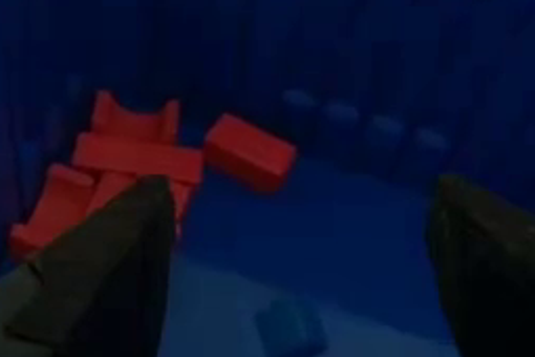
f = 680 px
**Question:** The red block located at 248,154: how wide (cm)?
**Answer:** 3.9 cm.

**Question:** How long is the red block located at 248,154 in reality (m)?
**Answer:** 0.062 m.

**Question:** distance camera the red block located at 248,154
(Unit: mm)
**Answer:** 470 mm.

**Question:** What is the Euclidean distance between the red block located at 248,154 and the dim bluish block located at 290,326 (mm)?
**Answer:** 117 mm.

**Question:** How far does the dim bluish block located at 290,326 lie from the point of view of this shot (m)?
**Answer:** 0.417 m.

